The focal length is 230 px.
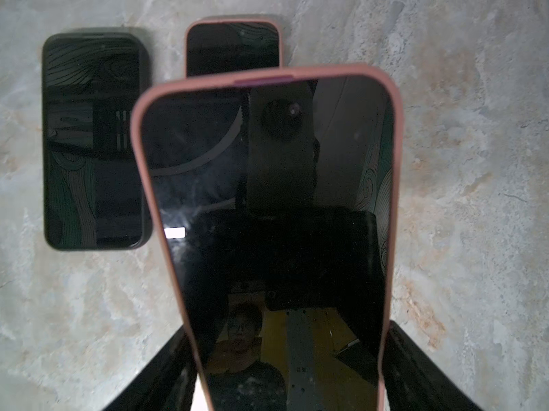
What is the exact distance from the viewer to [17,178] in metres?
0.192

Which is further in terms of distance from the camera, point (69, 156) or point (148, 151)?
point (69, 156)

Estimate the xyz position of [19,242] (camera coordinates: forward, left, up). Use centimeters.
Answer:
(19.1, 19.5, -2.6)

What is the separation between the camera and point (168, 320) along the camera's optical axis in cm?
18.5

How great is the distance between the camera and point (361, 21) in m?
0.181

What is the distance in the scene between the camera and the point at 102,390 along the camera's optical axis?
187mm

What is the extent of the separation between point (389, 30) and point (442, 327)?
227 mm

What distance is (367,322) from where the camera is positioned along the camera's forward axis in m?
0.082

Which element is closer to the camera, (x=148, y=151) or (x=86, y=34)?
(x=148, y=151)

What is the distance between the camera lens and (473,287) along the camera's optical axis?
6.92 inches

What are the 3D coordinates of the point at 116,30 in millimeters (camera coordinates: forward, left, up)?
(190, 125, 130)

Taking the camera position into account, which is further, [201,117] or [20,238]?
[20,238]

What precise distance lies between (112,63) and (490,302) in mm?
338

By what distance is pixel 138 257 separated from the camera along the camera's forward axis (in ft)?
0.613

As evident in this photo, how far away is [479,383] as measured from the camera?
0.175 metres

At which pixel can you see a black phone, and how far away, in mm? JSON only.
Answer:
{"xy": [93, 142], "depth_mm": 181}

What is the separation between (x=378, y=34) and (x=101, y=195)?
0.806 feet

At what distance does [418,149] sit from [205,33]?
185 mm
